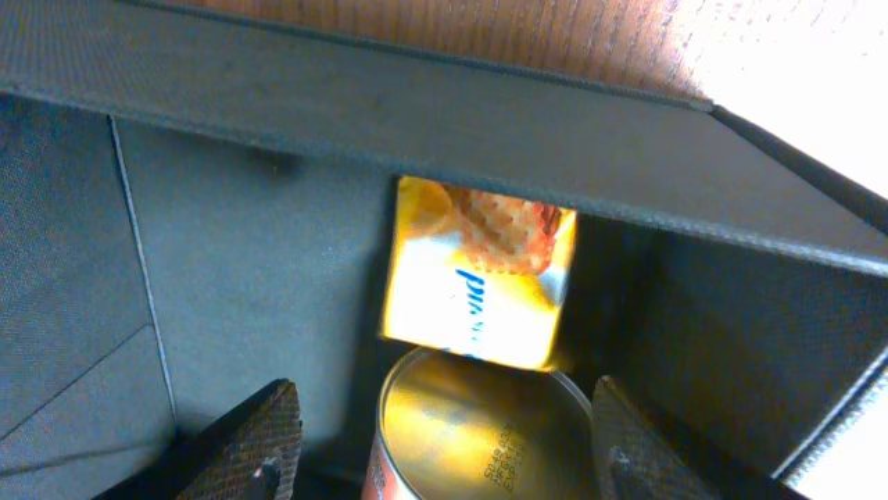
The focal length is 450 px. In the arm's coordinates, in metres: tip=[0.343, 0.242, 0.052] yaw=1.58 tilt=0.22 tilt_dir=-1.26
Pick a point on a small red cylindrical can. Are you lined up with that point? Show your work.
Small red cylindrical can: at (472, 415)
Where the gripper would land: (463, 324)
Error right in the picture ≈ 0.005 m
Error up in the picture ≈ -0.024 m
Picture right, in the arm's axes = (cos(yaw), sin(yaw)) = (cos(1.58), sin(1.58)) = (-0.009, 1.000)
Picture up, in the arm's axes = (-sin(yaw), cos(yaw)) = (-1.000, -0.009)
Move = error right * picture right + error up * picture up = 0.005 * (-0.009, 1.000) + (-0.024) * (-1.000, -0.009) = (0.024, 0.005) m
Target = tip + move = (0.343, 0.242) + (0.024, 0.005) = (0.367, 0.247) m
Length of the move = sqrt(0.024^2 + 0.005^2) = 0.025 m
Lined up (within 0.02 m)? 0.025 >= 0.02, so no
